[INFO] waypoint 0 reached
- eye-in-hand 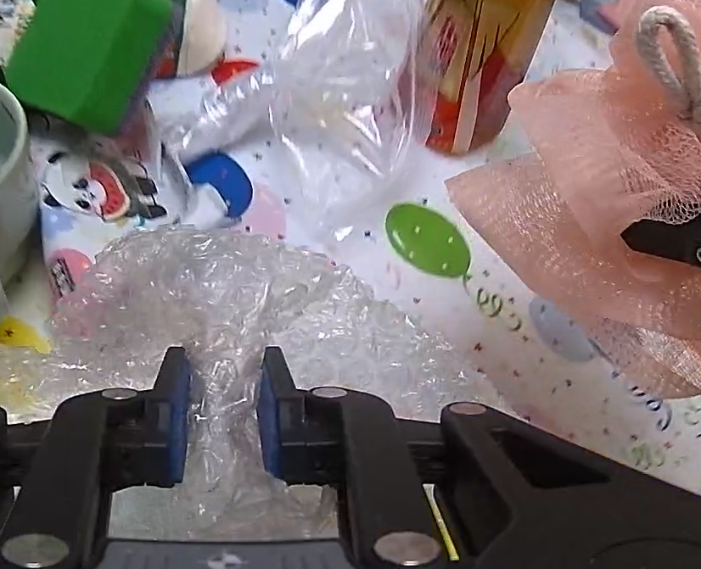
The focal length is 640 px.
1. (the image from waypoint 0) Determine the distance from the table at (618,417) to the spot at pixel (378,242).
Approx. 15.2 cm
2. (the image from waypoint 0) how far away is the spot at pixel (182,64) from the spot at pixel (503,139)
Approx. 20.5 cm
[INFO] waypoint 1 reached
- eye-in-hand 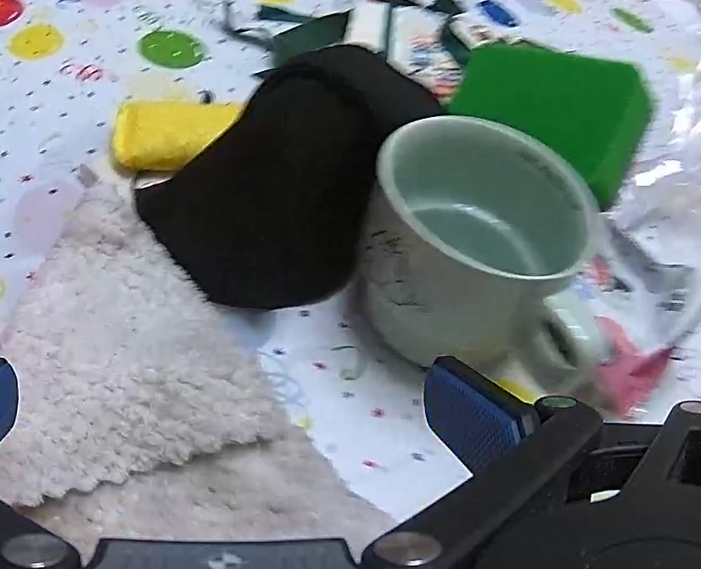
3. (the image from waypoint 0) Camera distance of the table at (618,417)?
Approx. 29.4 cm
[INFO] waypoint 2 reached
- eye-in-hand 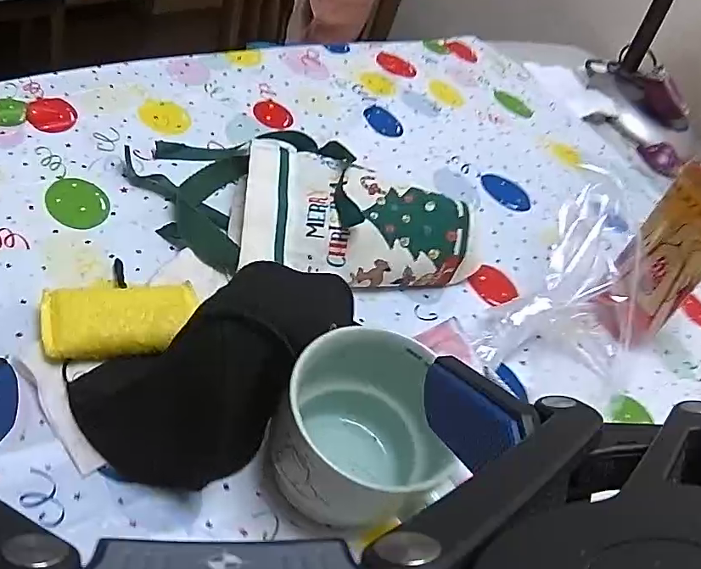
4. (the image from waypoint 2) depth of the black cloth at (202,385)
Approx. 25.9 cm
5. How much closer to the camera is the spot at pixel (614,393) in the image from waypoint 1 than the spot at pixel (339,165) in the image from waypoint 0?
9.2 cm
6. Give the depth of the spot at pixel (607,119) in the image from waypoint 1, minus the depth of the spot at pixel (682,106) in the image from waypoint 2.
-44.2 cm
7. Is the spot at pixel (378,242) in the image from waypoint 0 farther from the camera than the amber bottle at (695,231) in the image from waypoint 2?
No
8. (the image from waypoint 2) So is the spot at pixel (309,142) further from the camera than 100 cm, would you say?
No
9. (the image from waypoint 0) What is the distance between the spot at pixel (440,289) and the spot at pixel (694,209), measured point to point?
Approx. 15.1 cm
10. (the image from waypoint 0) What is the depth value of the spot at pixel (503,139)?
Approx. 39.4 cm
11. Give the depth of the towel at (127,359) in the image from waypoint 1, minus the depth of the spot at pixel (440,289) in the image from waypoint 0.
-10.7 cm
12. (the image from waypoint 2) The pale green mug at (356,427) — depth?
Approx. 33.6 cm
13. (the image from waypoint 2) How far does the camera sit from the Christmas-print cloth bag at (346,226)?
Approx. 39.6 cm
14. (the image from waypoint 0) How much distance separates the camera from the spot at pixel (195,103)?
Approx. 34.4 cm
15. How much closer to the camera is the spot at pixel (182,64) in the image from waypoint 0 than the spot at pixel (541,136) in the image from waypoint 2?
29.9 cm
